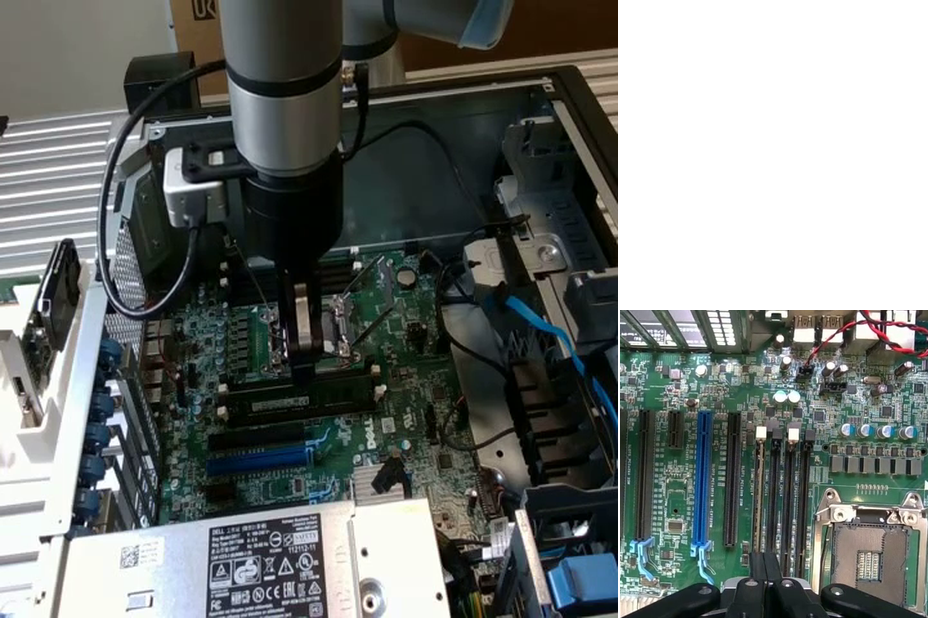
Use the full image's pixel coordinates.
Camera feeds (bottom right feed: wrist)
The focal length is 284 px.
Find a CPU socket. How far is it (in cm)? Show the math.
Pixel: (871, 555)
Endpoints: (814, 547), (927, 552)
Apparent span = sqrt((927 - 814)**2 + (552 - 547)**2) = 113 px
Physical span ~ 7.7 cm
Depth = focal length * physical span / apparent span = 284 * 7.7 / 113 = 19.4 cm
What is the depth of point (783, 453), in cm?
19.5
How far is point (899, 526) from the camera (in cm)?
19.1
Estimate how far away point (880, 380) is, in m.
0.194
